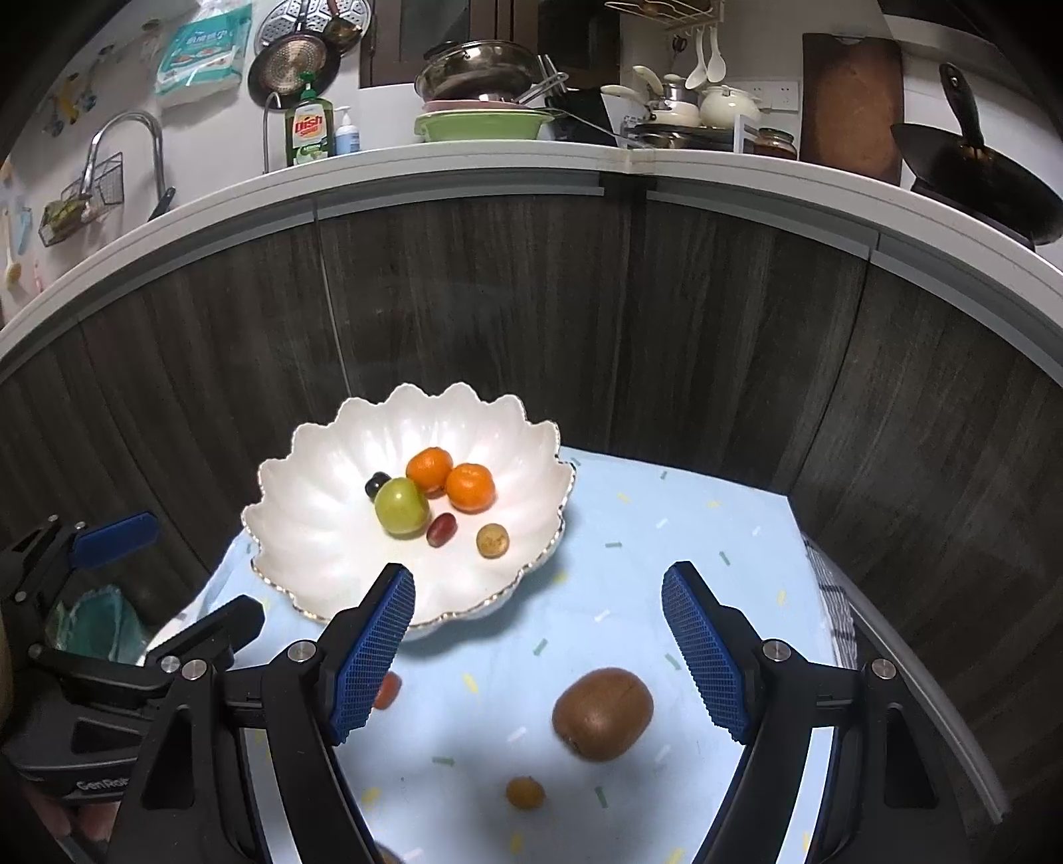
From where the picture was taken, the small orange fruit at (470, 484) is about 35 centimeters away.
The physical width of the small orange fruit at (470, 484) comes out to 4 centimeters.
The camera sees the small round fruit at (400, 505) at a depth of 32 centimeters.
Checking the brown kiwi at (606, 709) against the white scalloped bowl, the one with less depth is the brown kiwi.
